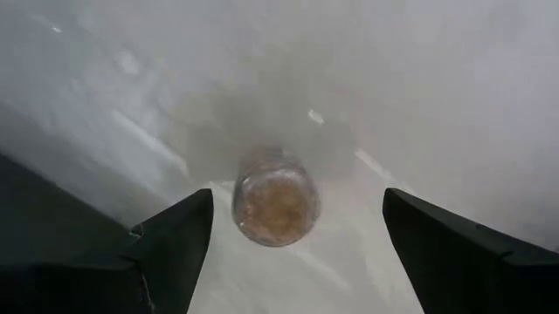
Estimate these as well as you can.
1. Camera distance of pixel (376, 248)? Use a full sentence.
Pixel (376, 248) has a depth from the camera of 19.0 centimeters.
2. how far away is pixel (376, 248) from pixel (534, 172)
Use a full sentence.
The segment joining pixel (534, 172) and pixel (376, 248) has a length of 11.7 centimeters.
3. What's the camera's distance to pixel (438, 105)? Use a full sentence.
The camera is separated from pixel (438, 105) by 17.8 centimeters.
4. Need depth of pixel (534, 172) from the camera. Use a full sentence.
Pixel (534, 172) lies at roughly 18.6 centimeters from the camera.
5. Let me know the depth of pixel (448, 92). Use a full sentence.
In camera coordinates, pixel (448, 92) has a depth of 17.7 centimeters.
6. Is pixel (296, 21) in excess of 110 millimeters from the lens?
Yes
